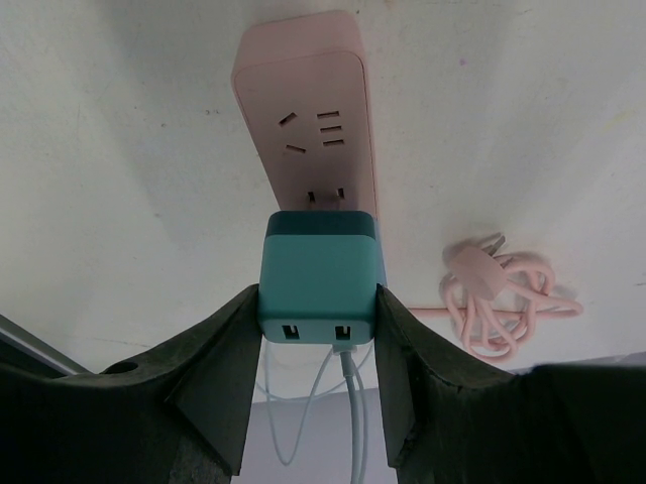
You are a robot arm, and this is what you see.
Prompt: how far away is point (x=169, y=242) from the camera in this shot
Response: Roughly 9.1 inches.

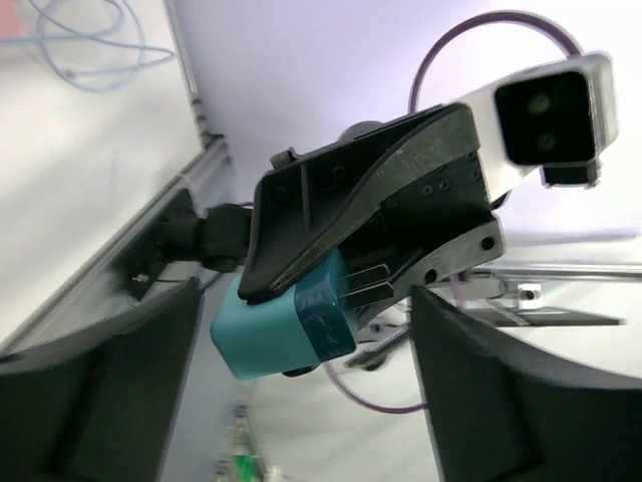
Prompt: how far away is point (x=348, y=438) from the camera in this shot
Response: Roughly 58.7 inches.

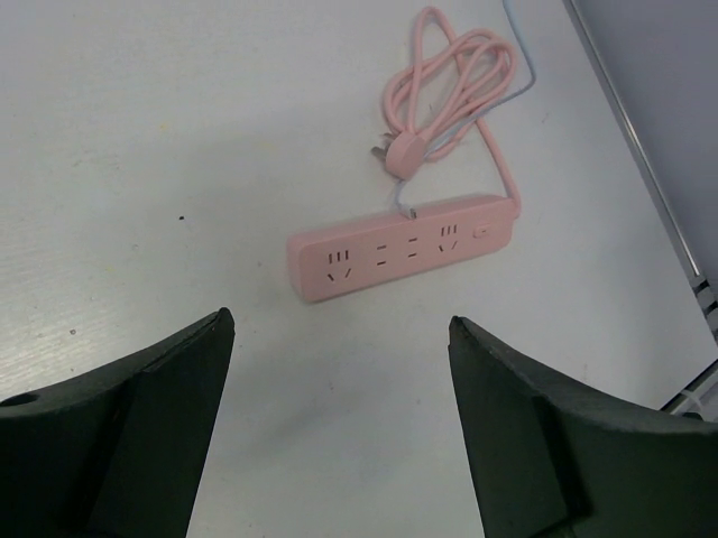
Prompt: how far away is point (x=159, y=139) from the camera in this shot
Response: Roughly 12.2 inches.

